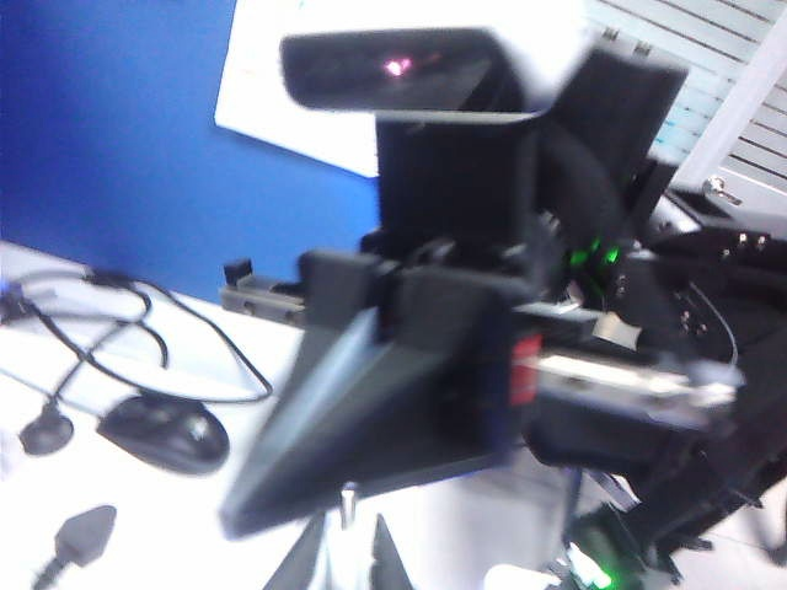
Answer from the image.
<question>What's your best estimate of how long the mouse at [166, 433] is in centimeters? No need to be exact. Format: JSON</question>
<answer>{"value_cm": 10}</answer>
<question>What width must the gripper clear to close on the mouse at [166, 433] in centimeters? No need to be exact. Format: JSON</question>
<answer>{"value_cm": 6}</answer>
